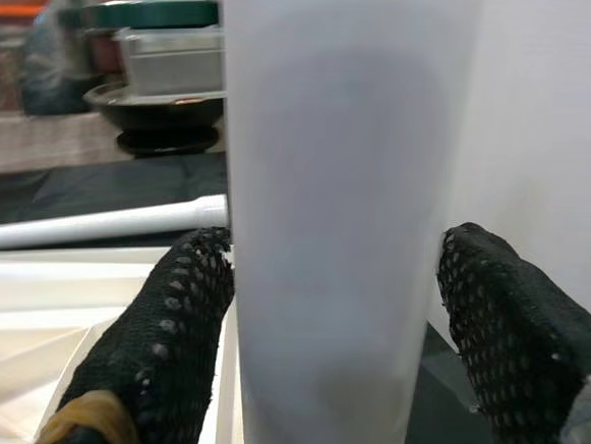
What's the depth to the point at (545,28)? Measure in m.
0.291 meters
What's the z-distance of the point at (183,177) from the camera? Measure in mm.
694 millimeters
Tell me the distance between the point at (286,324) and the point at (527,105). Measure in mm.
319 millimeters
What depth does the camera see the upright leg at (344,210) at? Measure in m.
0.063 meters
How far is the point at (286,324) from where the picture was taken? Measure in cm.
7.2 centimeters
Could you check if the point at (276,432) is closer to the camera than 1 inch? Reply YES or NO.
NO
